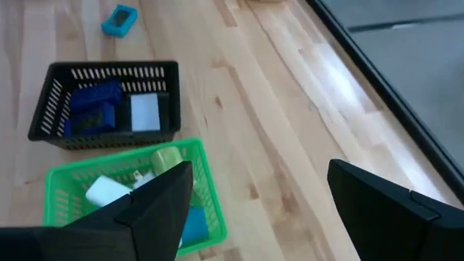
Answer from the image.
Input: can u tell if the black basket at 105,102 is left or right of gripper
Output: left
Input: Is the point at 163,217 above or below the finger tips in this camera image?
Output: below
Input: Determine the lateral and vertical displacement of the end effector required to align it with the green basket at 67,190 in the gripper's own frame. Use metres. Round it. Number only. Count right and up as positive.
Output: -0.19, -0.09
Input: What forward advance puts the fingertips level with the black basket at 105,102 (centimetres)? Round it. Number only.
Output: 21
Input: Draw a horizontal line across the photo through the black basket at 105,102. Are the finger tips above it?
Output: no
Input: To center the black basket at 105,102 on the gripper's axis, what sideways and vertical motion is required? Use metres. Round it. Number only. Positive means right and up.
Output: -0.18, -0.02
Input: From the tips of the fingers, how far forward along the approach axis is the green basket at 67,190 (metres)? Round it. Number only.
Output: 0.12
